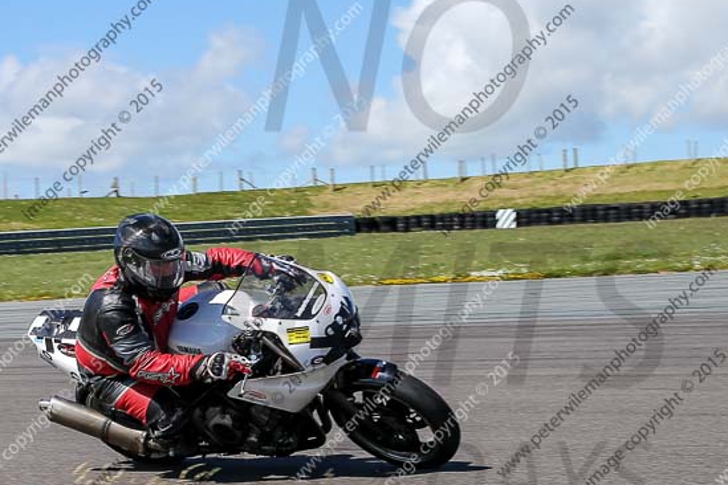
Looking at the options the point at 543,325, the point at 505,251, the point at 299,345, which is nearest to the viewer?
the point at 299,345

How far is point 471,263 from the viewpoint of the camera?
4875cm

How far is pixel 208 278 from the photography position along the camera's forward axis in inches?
599

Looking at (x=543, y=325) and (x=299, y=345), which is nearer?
(x=299, y=345)

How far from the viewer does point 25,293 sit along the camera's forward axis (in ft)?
147

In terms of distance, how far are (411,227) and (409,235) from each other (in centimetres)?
339

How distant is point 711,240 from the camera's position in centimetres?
5321

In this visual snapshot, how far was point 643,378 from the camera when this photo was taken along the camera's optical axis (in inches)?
829

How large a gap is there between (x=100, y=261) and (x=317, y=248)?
6.88 m

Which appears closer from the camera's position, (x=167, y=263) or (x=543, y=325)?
(x=167, y=263)

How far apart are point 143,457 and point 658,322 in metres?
14.1

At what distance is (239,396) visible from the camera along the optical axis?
1422 cm

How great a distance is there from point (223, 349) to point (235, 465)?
1495mm

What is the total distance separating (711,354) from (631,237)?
1350 inches

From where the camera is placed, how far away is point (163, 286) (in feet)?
46.8

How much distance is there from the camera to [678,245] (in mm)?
51443

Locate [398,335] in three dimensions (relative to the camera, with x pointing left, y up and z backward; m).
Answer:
(-0.38, -1.04, -28.35)

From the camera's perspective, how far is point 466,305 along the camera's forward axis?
34350 mm

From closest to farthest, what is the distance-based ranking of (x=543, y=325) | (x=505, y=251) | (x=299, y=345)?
(x=299, y=345)
(x=543, y=325)
(x=505, y=251)

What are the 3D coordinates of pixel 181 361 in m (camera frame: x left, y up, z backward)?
(1.02, -0.66, -14.19)

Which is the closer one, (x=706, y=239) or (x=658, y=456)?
(x=658, y=456)

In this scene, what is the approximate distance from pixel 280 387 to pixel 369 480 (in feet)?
2.47

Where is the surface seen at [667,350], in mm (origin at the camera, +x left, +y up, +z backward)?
(-2877, -1024, -24057)
